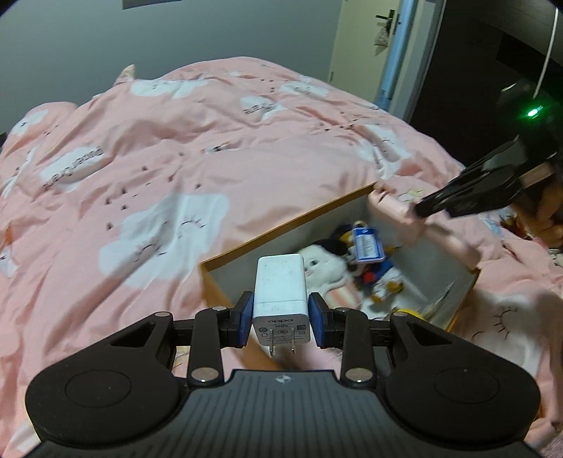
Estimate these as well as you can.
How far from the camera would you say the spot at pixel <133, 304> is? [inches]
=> It's roughly 13.0 inches from the lens.
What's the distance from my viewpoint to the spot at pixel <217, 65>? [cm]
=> Close to 102.5 centimetres.
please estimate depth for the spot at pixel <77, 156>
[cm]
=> Somewhere near 46.5 centimetres.
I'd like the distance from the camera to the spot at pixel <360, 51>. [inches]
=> The spot at pixel <360, 51> sits about 73.3 inches away.
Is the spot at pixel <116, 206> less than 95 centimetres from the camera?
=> Yes.
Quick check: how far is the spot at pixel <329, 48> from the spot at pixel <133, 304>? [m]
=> About 2.650 metres.
